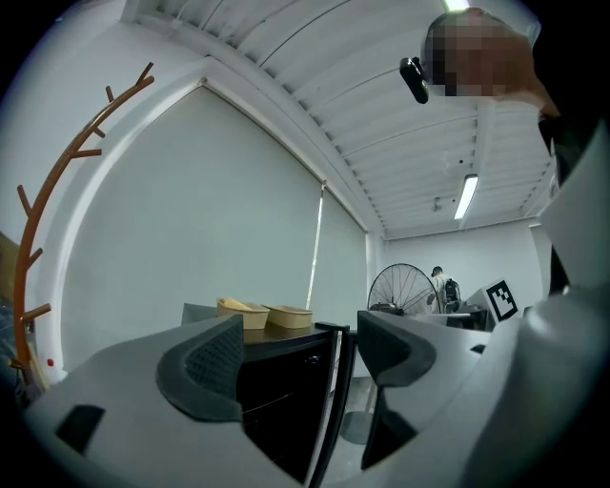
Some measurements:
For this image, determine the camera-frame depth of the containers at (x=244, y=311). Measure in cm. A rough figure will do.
29 centimetres from the camera.
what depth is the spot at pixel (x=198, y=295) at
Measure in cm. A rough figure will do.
Maybe 67 centimetres.
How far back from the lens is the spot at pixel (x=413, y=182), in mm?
Its depth is about 1837 millimetres.
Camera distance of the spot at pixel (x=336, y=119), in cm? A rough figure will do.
Around 126 centimetres.
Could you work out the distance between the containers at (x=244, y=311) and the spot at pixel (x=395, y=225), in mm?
Just about 3732 millimetres.
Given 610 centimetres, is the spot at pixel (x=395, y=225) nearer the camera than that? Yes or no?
yes
